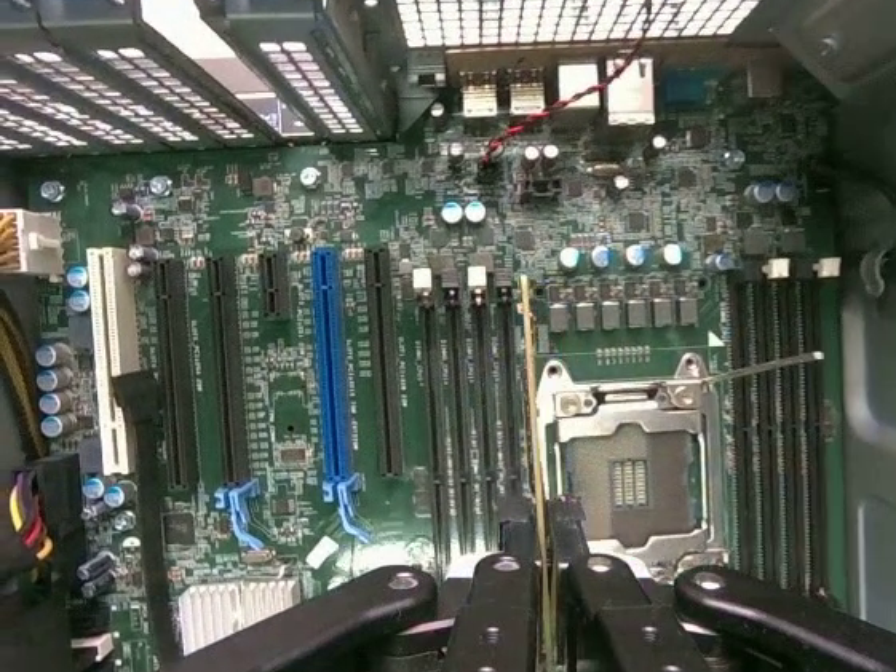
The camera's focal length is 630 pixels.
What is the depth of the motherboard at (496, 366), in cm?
25.1
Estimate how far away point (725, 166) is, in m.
0.256
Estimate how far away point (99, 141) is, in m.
0.227
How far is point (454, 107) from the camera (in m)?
0.249
